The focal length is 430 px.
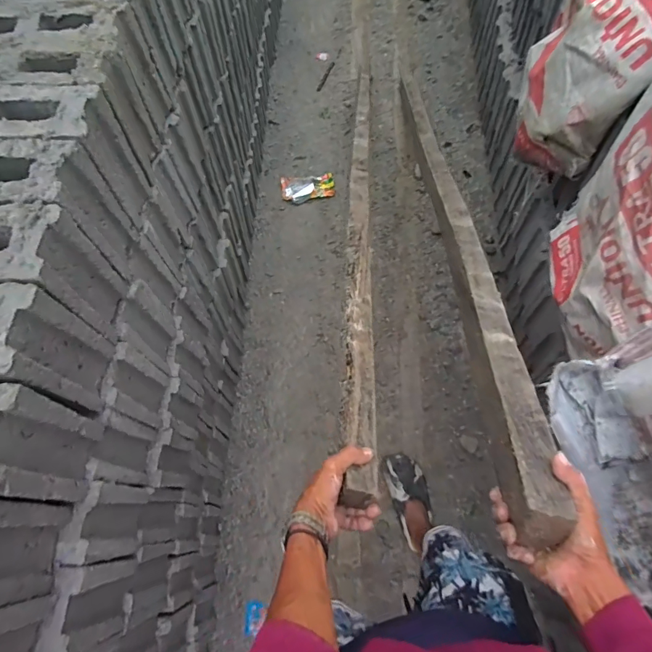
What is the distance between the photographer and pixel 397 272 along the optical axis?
1.631 meters

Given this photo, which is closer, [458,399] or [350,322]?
[350,322]

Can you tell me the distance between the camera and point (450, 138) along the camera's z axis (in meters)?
1.931

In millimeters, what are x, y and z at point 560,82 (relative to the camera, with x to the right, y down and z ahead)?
(432, -449, 789)

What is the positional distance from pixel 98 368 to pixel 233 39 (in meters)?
1.204

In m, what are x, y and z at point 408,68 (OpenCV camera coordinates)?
(0.413, -1.281, 2.132)

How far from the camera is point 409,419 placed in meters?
1.381

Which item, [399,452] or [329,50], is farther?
[329,50]

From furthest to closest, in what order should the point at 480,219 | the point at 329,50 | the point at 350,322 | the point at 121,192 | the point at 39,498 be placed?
the point at 329,50
the point at 480,219
the point at 350,322
the point at 121,192
the point at 39,498

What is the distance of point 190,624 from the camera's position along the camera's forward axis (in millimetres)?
997

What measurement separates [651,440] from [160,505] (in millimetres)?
808

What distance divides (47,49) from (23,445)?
56.0cm

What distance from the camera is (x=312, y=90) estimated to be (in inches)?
82.44

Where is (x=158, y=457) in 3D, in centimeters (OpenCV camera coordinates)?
(-30.1, 23.7, 77.1)

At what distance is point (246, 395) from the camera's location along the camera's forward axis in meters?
1.446

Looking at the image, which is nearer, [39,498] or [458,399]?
[39,498]

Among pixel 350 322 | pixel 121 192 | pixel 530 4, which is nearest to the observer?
pixel 121 192

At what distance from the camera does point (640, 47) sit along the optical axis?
648mm

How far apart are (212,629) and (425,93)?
2.271 m

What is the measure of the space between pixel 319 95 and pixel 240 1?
742 mm

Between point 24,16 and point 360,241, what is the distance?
68.1cm

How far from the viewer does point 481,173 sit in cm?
179.5

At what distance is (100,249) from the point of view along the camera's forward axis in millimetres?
577
